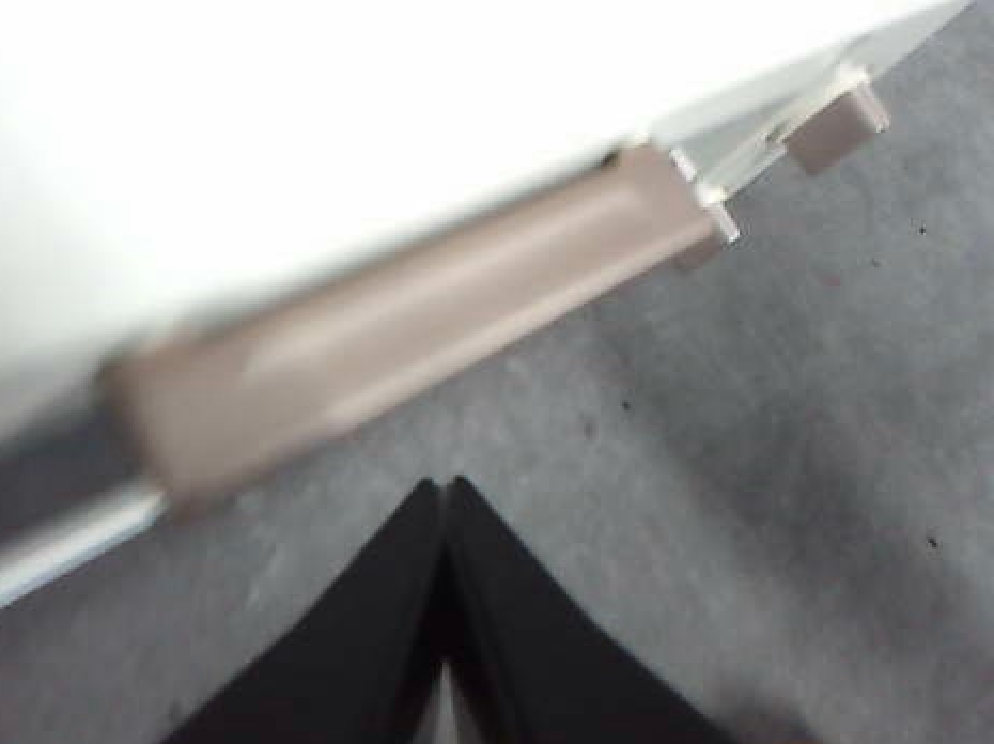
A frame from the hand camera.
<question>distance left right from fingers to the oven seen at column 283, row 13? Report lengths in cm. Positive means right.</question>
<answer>-3.1</answer>
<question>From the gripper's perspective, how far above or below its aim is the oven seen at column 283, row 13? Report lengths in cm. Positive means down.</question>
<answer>-5.3</answer>
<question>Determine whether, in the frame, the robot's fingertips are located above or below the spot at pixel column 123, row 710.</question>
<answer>above</answer>
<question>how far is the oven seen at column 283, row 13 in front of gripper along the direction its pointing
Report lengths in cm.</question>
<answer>7.6</answer>
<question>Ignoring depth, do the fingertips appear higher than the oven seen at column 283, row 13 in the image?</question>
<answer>no</answer>
